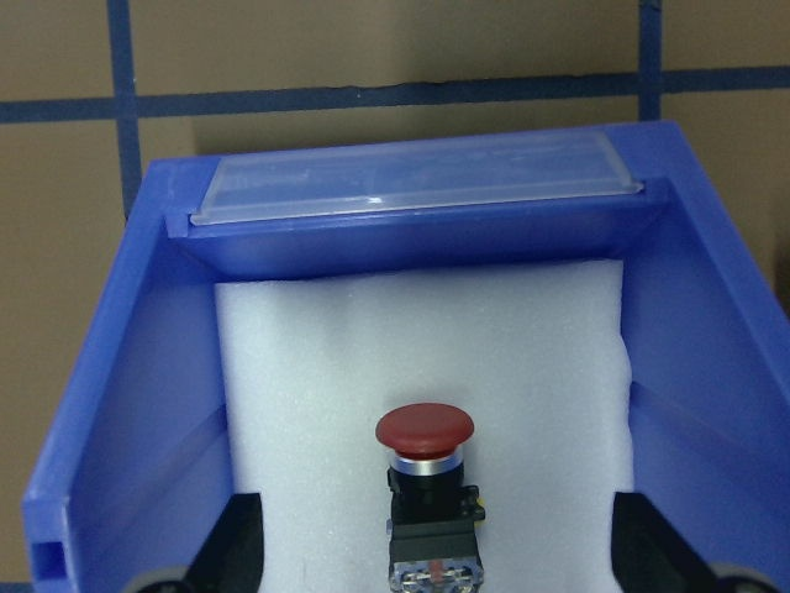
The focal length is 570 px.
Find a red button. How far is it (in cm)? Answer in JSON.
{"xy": [424, 431], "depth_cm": 21.2}
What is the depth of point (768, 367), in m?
0.149
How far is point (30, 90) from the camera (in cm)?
26.0
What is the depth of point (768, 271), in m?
0.263
